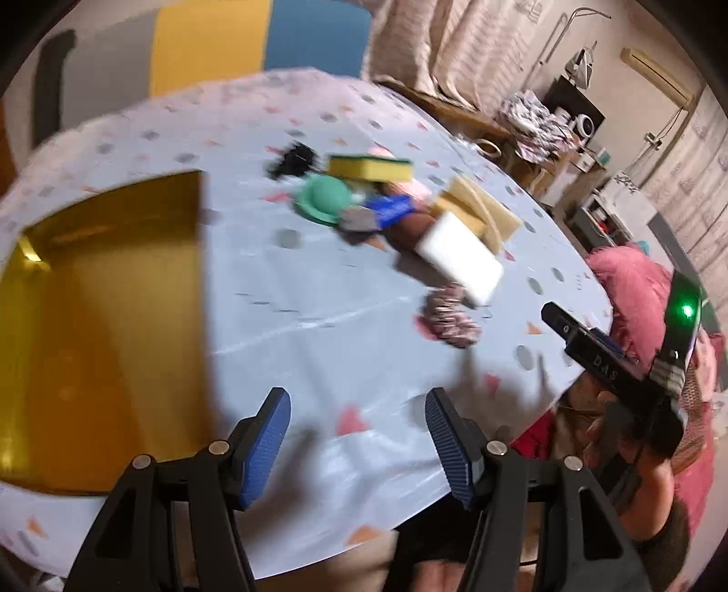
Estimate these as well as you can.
distance from camera to the surface at (480, 259), in centimeters?
Answer:
27.7 centimeters
Can you tell how far the surface at (511, 428) is from the camera, in centimeters?
Answer:
22.7 centimeters
depth of the surface at (144, 336)
Report lengths in centimeters.
Answer:
17.8 centimeters
By what amount is the surface at (459, 216) deeper than the surface at (213, 474), in centimeters?
Answer:
23.0 centimeters
